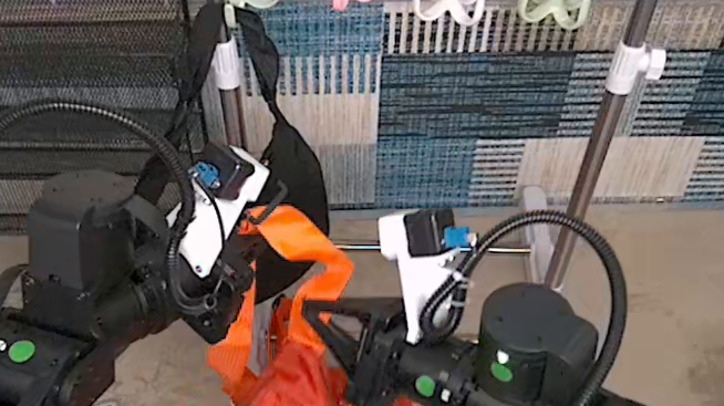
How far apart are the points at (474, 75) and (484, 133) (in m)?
0.096
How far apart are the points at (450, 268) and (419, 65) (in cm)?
57.2
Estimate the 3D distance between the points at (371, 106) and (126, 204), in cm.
66.0
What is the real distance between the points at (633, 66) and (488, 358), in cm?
42.3
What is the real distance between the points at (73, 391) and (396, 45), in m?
0.716
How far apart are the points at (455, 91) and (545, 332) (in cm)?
67.8
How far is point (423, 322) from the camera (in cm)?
58.6
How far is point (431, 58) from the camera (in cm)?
107.4
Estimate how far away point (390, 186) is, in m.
1.233
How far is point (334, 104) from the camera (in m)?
1.124
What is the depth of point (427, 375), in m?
0.589
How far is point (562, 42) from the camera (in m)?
1.062
